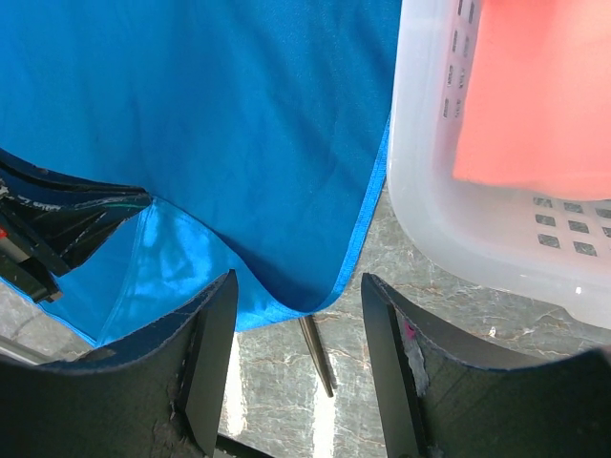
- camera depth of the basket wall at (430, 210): 124 mm
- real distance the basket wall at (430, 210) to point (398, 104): 36 mm
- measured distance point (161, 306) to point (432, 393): 328 mm
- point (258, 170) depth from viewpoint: 265 mm
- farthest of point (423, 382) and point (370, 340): point (370, 340)
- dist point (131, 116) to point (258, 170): 123 mm
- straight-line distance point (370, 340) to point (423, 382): 56 mm
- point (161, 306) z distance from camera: 353 mm
